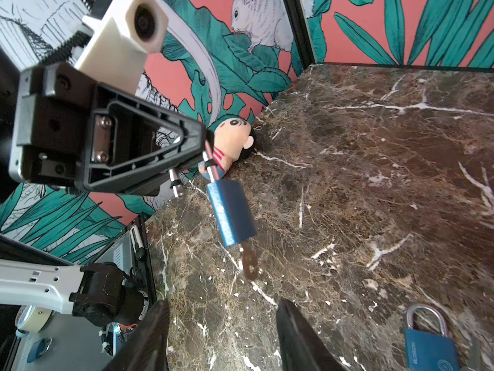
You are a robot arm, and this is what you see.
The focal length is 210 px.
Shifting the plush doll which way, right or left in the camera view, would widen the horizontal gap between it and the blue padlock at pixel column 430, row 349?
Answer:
left
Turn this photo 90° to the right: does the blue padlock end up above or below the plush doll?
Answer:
below
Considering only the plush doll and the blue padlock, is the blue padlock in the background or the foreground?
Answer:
the foreground
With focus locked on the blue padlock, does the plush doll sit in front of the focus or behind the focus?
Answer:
behind the focus
